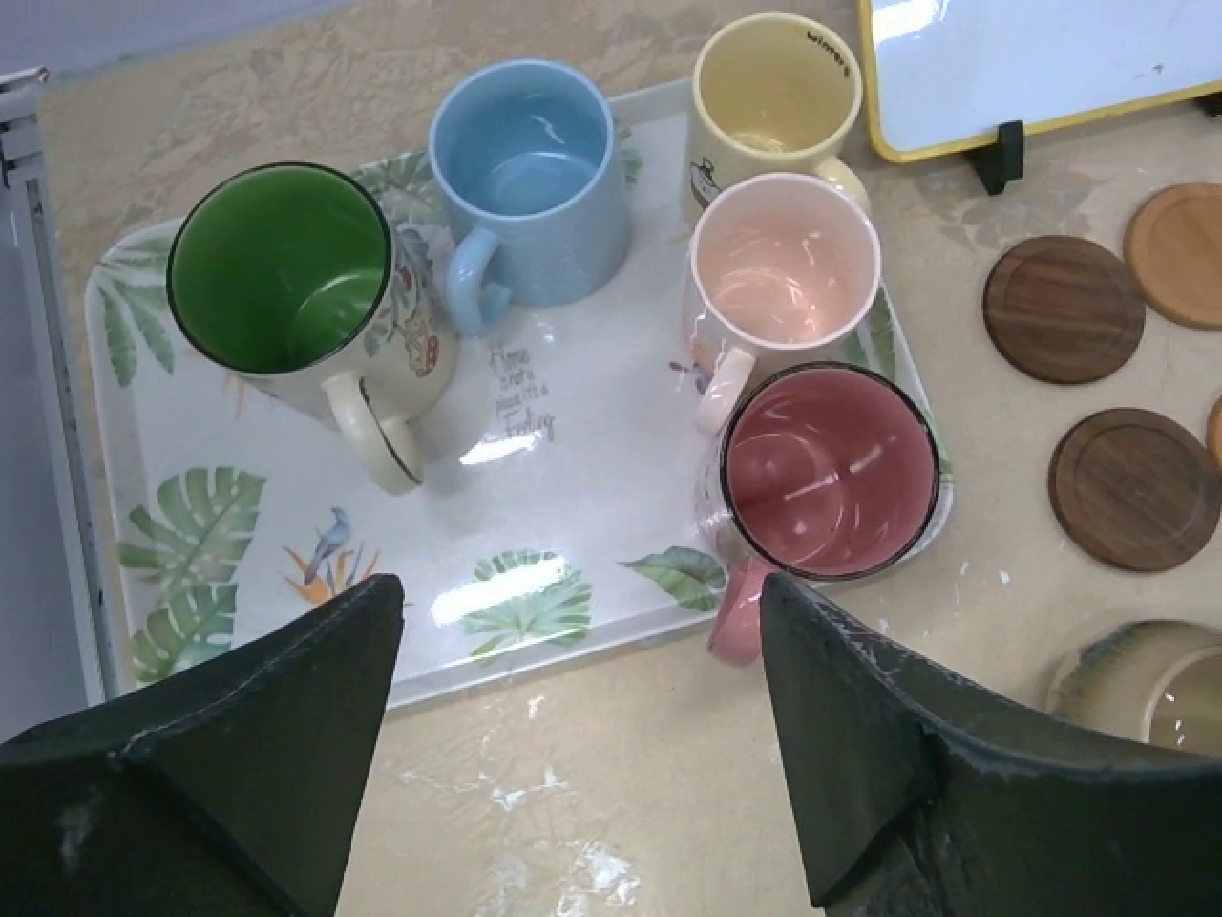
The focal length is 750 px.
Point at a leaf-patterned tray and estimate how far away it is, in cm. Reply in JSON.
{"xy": [545, 545], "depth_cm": 40.6}
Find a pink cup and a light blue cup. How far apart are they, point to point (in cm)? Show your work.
Pink cup: at (816, 491), depth: about 40.2 cm
Light blue cup: at (524, 148), depth: about 43.0 cm
Difference across the image: about 25.6 cm
Depth difference = 43.0 - 40.2 = 2.8 cm
Straight-line distance = sqrt(difference across the image^2 + depth difference^2) = sqrt(25.6^2 + 2.8^2) = 25.8 cm
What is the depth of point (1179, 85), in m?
0.419
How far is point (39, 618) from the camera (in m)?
0.423
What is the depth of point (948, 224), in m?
0.439
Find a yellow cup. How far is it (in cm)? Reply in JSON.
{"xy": [778, 77], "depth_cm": 38.7}
